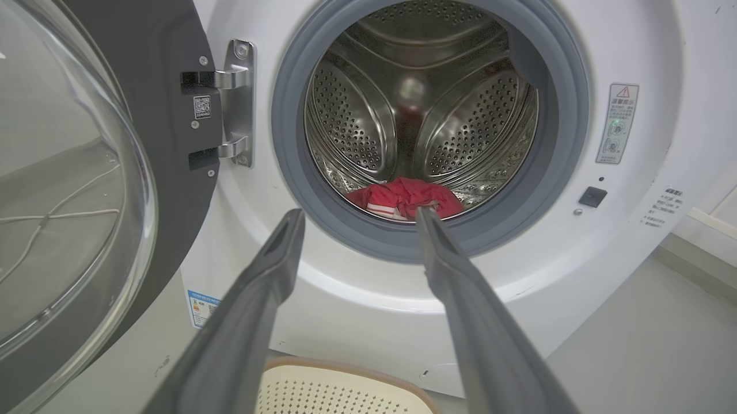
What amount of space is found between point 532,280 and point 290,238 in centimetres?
38.5

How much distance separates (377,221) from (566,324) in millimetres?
309

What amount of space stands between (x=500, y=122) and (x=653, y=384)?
0.769 metres

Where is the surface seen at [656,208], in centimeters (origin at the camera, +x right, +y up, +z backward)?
(30.9, -1.1, -29.2)

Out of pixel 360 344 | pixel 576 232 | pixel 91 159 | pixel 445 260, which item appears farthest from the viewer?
pixel 360 344

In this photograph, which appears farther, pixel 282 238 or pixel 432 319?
pixel 432 319

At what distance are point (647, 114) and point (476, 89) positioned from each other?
410mm

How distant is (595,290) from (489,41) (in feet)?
1.638

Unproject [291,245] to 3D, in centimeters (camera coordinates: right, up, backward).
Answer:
(-2.4, -1.5, -9.0)

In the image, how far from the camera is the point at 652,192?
28.4cm

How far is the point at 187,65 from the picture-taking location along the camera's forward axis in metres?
0.232

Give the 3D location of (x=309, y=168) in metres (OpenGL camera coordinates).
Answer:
(-0.080, 0.041, -0.392)

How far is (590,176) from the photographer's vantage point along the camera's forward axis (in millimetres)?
305

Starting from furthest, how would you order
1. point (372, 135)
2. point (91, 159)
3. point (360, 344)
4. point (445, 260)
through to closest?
point (372, 135), point (360, 344), point (91, 159), point (445, 260)

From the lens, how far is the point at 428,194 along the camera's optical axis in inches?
20.99

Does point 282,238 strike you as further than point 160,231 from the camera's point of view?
No

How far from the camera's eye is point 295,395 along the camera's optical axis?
0.440 metres

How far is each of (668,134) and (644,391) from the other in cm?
76.8

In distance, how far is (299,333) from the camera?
492mm

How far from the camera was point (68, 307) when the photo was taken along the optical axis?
210mm

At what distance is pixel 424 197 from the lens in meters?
0.527

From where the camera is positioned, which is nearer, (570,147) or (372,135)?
(570,147)

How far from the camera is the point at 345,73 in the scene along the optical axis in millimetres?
645
